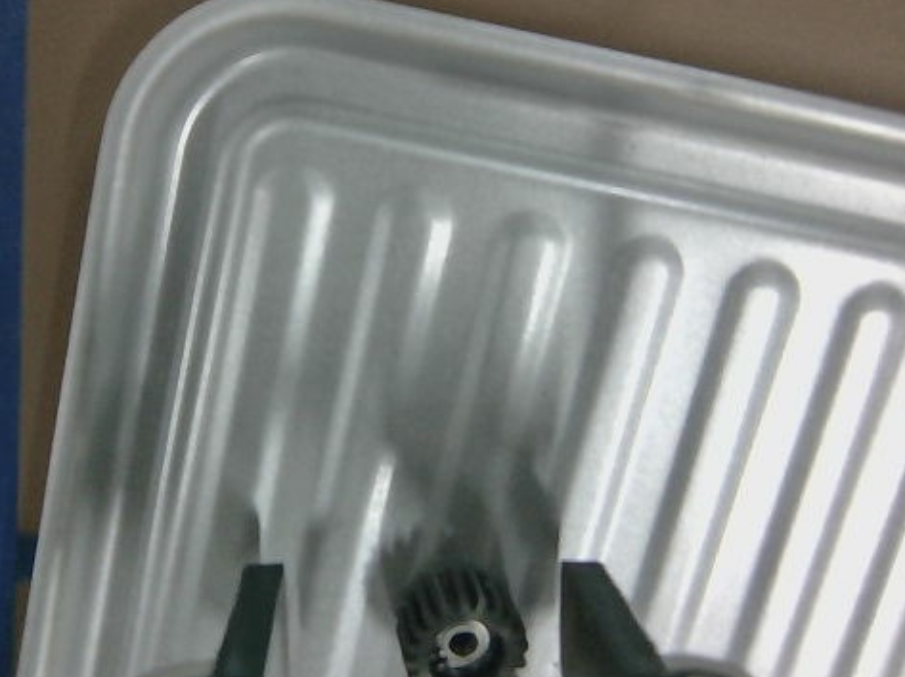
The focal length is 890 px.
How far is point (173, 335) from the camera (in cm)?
15.3
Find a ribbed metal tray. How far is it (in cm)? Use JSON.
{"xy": [435, 282], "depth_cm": 15.1}
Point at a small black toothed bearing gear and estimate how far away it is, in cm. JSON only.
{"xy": [460, 622], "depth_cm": 15.0}
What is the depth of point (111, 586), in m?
0.161
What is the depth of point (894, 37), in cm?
14.4
